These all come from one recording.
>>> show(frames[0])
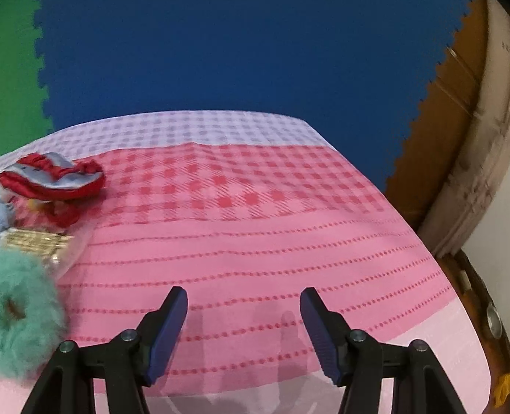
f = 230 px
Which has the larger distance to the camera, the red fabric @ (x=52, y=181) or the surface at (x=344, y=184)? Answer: The surface at (x=344, y=184).
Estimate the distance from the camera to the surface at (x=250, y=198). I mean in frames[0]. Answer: About 219 mm.
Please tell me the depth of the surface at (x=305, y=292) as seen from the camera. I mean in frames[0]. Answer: About 106 mm.
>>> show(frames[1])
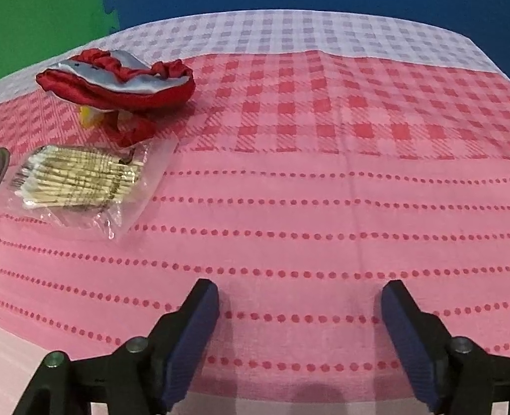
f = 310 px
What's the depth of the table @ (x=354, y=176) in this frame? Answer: About 163 mm.
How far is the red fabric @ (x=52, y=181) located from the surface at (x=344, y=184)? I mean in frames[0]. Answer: About 318 mm.
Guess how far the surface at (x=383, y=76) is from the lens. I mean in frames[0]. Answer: About 459 mm.
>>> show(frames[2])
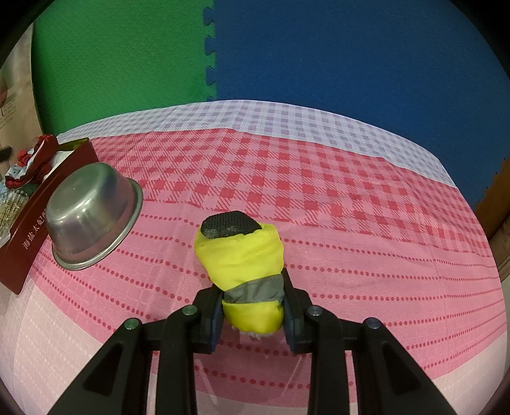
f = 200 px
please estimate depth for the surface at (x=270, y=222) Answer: About 158 mm.
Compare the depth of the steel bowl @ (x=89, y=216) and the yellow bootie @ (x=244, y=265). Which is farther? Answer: The steel bowl.
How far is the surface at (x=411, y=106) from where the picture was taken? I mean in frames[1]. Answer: About 202 mm.
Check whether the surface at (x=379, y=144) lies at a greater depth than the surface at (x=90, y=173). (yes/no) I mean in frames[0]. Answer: Yes.
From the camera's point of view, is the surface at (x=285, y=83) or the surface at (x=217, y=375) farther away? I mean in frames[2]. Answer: The surface at (x=285, y=83).
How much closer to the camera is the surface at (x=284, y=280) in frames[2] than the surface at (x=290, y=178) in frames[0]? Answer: 172 mm.
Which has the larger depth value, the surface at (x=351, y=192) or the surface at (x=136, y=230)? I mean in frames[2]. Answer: The surface at (x=351, y=192).
